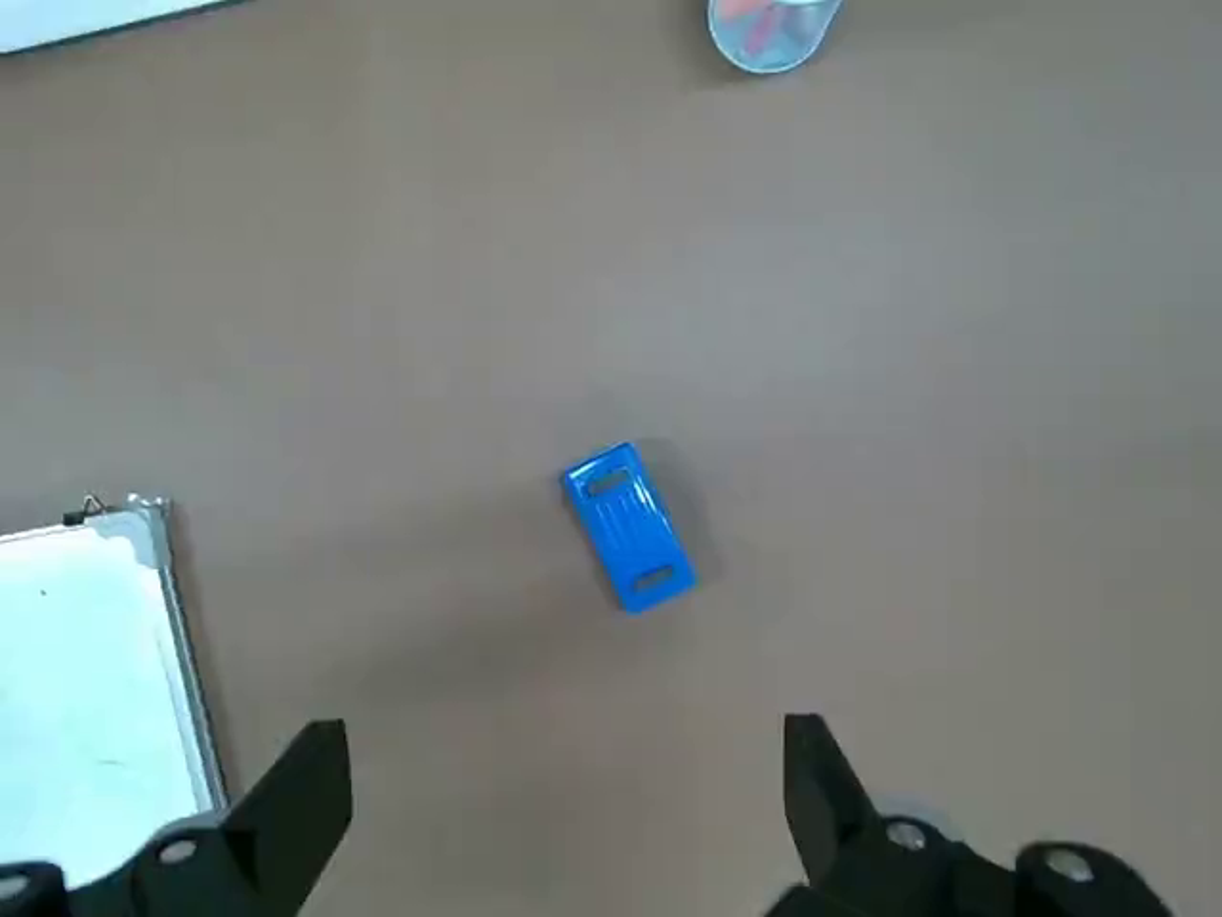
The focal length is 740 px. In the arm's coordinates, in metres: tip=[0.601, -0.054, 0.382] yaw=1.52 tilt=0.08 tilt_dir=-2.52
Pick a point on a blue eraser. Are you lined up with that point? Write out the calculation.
Blue eraser: pixel (629, 530)
Going straight down, the gripper lands at: (626, 515)
Error right in the image ≈ 0.002 m
Error up in the image ≈ -0.010 m
Image right, in the arm's axes = (cos(yaw), sin(yaw)) = (cos(1.52), sin(1.52)) = (0.051, 0.999)
Image up, in the arm's axes = (-sin(yaw), cos(yaw)) = (-0.999, 0.051)
Move = error right × image right + error up × image up = 0.002 × (0.051, 0.999) + (-0.010) × (-0.999, 0.051) = (0.010, 0.001) m
New position = tip + move = (0.601, -0.054) + (0.010, 0.001) = (0.611, -0.053) m
Distance to move = √(0.010² + 0.001²) = 0.010 m
Lined up (within 0.02 m)? 0.010 < 0.02, so yes
